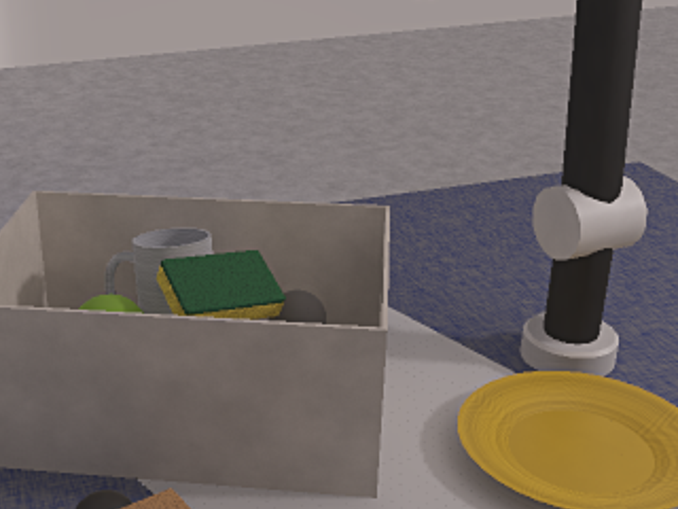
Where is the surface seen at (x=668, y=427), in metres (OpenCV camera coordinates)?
(0.308, 0.164, 1.032)

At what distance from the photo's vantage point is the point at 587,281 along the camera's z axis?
1.09 metres

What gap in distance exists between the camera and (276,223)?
1.10 metres

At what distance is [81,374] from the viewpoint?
0.90 metres

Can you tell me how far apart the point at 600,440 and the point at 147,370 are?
43.7cm

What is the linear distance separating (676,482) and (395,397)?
0.898 feet

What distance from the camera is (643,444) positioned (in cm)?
102.0

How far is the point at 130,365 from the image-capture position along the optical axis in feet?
2.91

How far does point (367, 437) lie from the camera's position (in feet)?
2.97

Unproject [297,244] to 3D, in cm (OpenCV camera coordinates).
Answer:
(-4.4, -1.0, 111.4)

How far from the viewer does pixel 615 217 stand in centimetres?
106.4

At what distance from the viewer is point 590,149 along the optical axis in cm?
104.3

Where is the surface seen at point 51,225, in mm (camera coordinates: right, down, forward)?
(-311, -31, 1119)

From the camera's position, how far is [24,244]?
107.3cm
